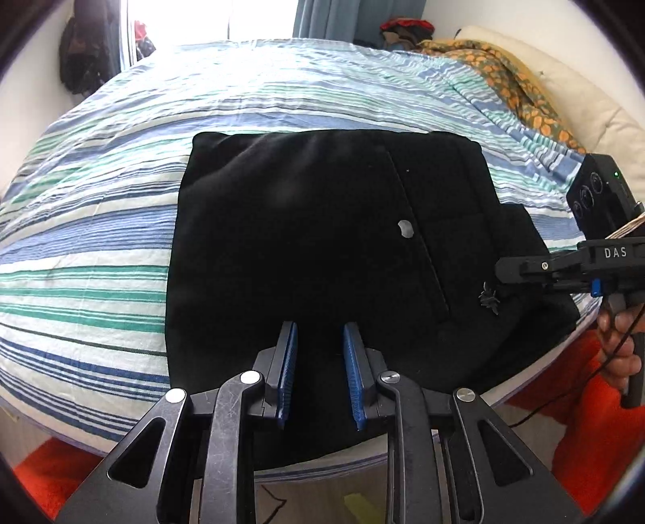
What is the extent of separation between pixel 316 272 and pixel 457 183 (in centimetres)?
13.6

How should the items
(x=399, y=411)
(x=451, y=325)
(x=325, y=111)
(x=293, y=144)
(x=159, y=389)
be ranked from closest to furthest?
(x=399, y=411) → (x=159, y=389) → (x=451, y=325) → (x=293, y=144) → (x=325, y=111)

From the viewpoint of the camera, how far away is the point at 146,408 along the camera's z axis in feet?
0.311

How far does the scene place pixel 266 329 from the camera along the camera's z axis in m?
0.126

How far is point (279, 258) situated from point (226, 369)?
0.069 meters

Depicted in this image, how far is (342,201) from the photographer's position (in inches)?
5.99

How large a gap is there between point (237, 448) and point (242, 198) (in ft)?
0.475

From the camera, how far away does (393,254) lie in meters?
0.147

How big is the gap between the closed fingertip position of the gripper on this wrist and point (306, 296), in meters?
0.020

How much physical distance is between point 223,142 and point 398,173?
146 millimetres

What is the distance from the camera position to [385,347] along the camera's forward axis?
13.0cm

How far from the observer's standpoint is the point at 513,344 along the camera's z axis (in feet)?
0.462

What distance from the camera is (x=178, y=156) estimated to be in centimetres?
22.4

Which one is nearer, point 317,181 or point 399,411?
point 399,411

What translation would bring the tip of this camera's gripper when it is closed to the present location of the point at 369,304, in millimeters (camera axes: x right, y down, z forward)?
(28, -13, 7)

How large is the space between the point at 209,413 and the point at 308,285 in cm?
8.9

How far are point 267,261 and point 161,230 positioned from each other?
10.1cm

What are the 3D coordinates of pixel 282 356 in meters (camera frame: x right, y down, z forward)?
(-0.014, 0.034, 0.089)

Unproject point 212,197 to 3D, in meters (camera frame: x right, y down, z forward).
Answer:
(-0.073, -0.047, 0.153)

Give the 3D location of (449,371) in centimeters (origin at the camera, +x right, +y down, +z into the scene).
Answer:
(7.8, 6.3, 12.5)

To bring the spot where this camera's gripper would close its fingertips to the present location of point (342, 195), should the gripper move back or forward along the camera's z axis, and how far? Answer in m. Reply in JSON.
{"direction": "forward", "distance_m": 0.023}

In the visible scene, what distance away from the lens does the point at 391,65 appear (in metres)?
0.887

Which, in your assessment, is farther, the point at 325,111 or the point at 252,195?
the point at 325,111

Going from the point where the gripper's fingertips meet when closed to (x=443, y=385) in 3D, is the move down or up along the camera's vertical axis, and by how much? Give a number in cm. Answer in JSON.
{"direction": "down", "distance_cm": 3.5}

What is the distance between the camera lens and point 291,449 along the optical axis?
102 mm

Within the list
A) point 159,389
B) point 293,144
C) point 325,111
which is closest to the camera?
point 159,389

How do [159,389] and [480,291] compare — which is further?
[480,291]
